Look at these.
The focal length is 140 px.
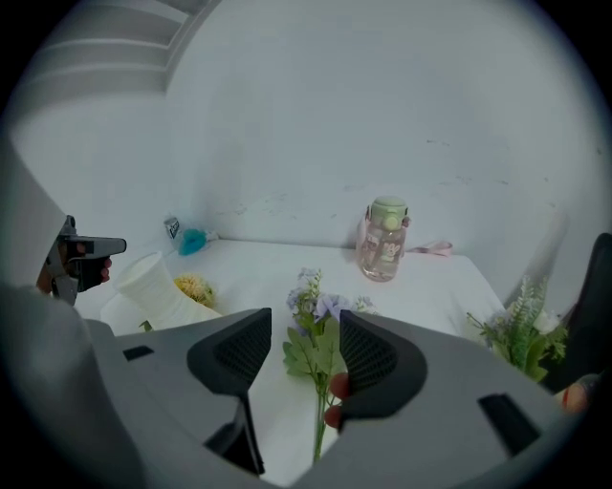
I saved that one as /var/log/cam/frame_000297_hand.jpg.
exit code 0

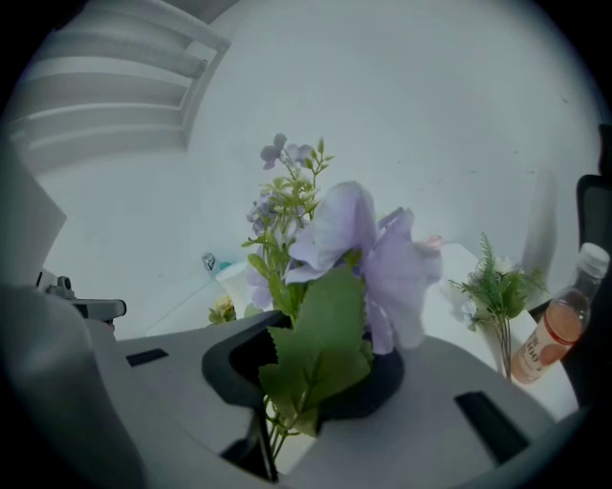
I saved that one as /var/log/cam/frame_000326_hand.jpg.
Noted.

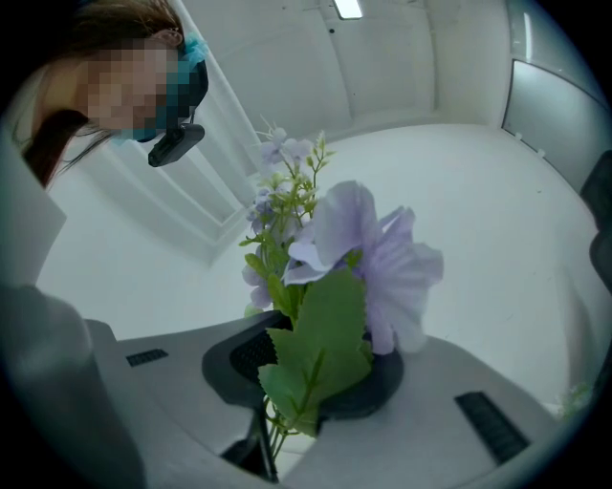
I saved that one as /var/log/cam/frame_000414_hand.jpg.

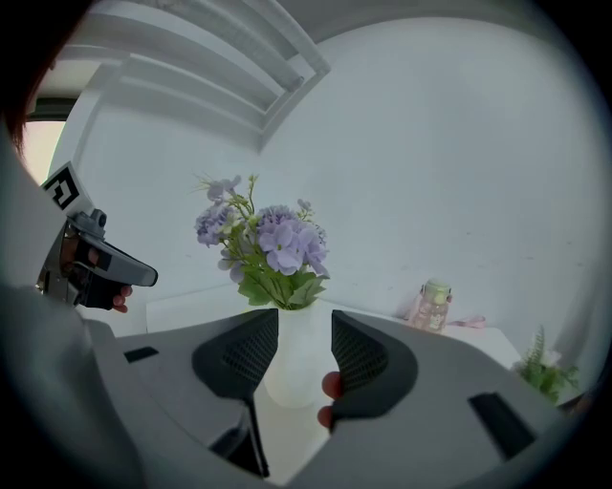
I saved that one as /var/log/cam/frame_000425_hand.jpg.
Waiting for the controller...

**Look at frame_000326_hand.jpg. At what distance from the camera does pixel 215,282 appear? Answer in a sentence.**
From where the picture was taken, pixel 215,282 is about 0.743 metres away.

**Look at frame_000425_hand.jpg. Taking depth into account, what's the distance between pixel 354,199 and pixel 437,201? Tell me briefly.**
The Euclidean distance from pixel 354,199 to pixel 437,201 measures 0.292 metres.

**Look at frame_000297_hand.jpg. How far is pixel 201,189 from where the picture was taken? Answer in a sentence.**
Judging by eye, pixel 201,189 is 0.534 metres from the camera.

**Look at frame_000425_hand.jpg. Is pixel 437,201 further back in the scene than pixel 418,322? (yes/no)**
Yes.

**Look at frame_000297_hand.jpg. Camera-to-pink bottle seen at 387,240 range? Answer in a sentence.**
The distance from the camera to the pink bottle seen at 387,240 comes out to 0.250 metres.

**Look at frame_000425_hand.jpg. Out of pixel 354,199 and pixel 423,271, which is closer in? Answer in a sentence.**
Checking pixel 354,199 against pixel 423,271, the one with less depth is pixel 423,271.

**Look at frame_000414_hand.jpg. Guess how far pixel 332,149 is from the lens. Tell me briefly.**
The depth of pixel 332,149 is 1.047 metres.

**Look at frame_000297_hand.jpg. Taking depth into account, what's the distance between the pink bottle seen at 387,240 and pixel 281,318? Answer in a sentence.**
The vector from the pink bottle seen at 387,240 to pixel 281,318 has a length of 0.251 metres.

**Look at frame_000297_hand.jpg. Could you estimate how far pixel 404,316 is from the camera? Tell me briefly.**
The depth of pixel 404,316 is 0.220 metres.

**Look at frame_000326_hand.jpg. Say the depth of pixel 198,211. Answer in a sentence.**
The distance from the camera to pixel 198,211 comes out to 0.737 metres.

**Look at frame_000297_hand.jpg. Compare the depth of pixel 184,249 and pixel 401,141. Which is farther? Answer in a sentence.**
Depth comparison of pixel 184,249 and pixel 401,141: the farther is pixel 184,249.

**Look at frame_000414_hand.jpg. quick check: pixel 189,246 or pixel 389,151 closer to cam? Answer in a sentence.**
From the camera's viewpoint, the closer of pixel 189,246 and pixel 389,151 is pixel 189,246.

